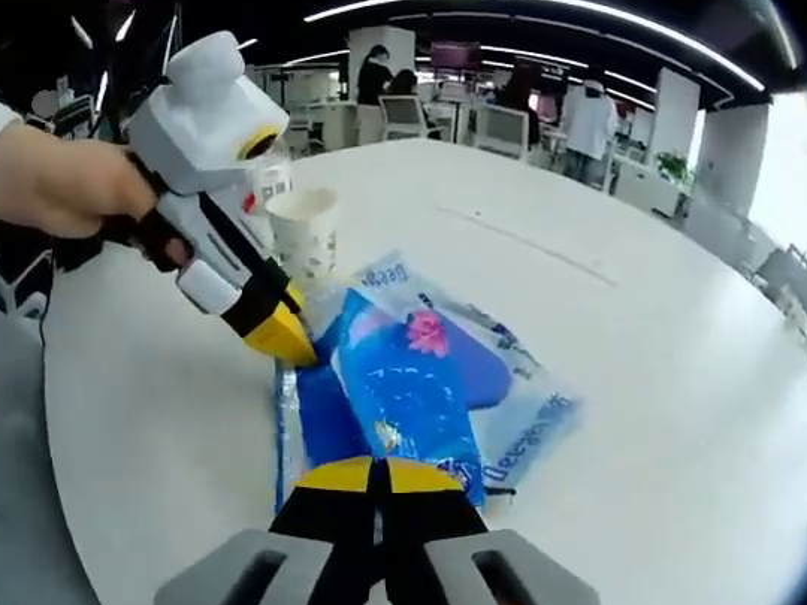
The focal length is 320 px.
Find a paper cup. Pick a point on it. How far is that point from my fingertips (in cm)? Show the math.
Where the fingertips would meet: at (402, 446), depth ≈ 12.8 cm
Paper cup: at (313, 235), depth ≈ 25.5 cm
Ahead = object depth - fingertip depth = 25.5 - 12.8 = 12.7 cm
Right of the fingertips ≈ -6.4 cm
Down from the fingertips ≈ -12.6 cm
Distance = √(ahead² + right² + down²) = √(12.7² + (-6.4)² + (-12.6)²) = 19.0 cm
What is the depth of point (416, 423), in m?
0.15
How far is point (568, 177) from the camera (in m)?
2.13
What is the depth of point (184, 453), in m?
0.16
